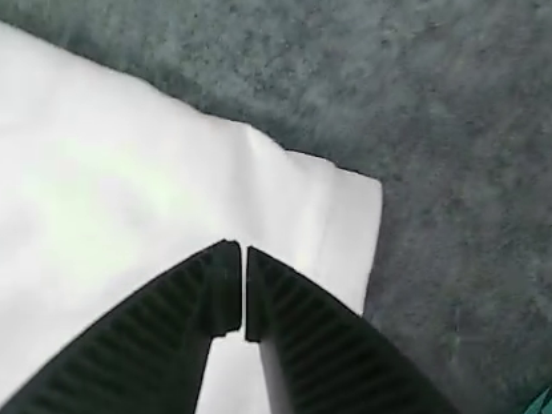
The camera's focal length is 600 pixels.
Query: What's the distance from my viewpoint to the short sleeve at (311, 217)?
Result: 0.222 m
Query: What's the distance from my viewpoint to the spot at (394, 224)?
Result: 0.228 m
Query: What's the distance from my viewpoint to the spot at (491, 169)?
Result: 0.227 m
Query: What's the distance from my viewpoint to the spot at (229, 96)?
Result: 0.209 m
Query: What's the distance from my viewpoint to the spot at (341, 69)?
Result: 0.211 m
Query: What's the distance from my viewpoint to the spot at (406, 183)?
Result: 0.224 m
